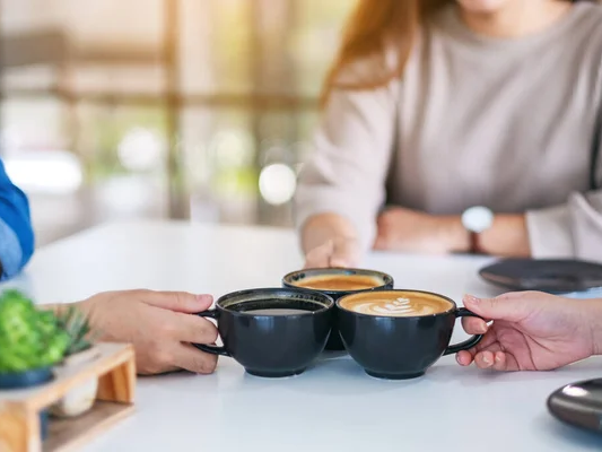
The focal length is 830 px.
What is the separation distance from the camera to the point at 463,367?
0.88m

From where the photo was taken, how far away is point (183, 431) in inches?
28.5

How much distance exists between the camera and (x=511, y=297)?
0.87 metres

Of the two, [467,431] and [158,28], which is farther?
[158,28]

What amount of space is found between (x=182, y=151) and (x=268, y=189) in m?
0.42

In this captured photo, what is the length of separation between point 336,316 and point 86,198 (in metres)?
3.11

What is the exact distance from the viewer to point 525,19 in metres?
1.73

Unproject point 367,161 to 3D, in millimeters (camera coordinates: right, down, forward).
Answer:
(140, -137, 1738)

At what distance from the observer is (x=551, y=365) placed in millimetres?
879

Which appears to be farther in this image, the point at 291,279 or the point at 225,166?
the point at 225,166

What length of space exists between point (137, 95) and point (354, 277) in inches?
111

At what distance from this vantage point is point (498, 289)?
1222 millimetres

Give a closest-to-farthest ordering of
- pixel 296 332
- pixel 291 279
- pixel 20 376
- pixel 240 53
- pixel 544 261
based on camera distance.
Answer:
pixel 20 376 → pixel 296 332 → pixel 291 279 → pixel 544 261 → pixel 240 53

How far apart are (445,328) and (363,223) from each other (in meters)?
0.79

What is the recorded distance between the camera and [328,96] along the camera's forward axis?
1.81 meters

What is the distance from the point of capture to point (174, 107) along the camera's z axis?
3598 millimetres

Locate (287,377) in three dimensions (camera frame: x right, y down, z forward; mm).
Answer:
(-14, 156, 848)

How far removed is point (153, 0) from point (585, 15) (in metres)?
2.25

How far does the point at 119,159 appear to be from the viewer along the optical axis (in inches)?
146

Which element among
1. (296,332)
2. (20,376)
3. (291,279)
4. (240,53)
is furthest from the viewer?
(240,53)

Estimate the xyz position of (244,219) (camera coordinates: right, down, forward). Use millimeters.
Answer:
(-245, -27, 3583)

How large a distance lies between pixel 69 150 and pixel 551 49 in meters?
2.60

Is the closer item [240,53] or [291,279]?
[291,279]
